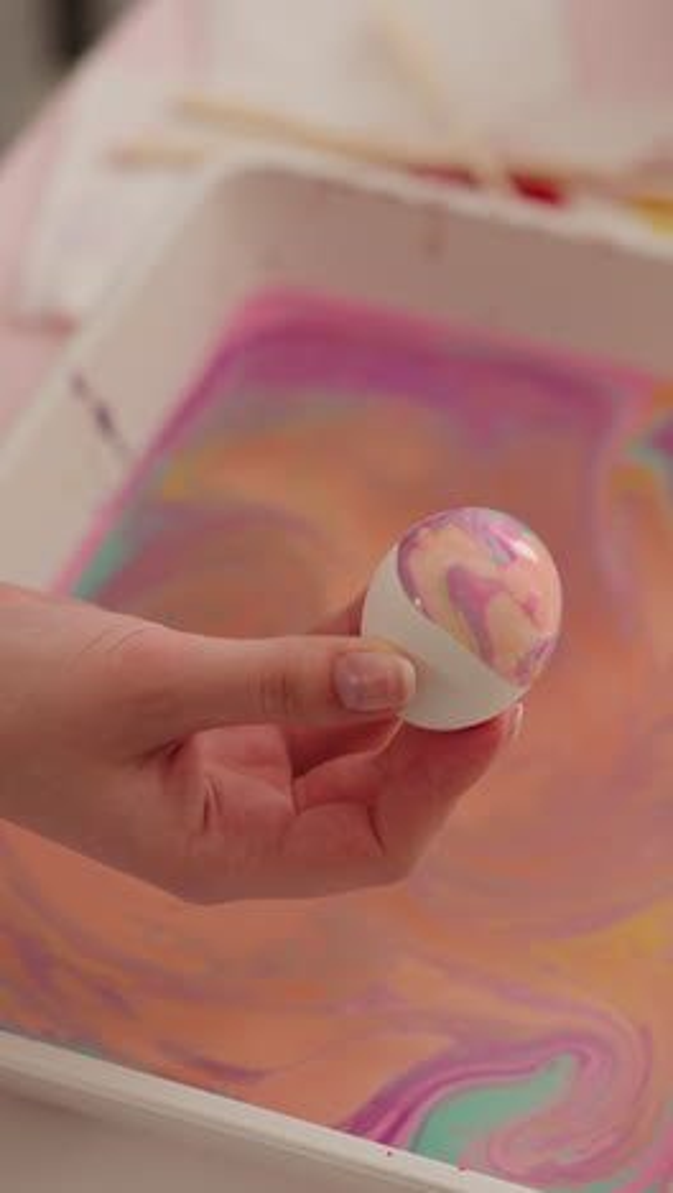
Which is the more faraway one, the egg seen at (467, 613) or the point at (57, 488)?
Farther: the point at (57, 488)

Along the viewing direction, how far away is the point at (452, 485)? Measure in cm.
Its depth is about 67.3 cm.

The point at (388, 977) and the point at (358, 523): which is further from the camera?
The farther one is the point at (358, 523).

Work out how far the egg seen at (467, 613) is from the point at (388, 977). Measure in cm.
approx 11.4 cm

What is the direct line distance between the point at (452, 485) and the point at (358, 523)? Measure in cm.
Around 3.3 cm, point to point.

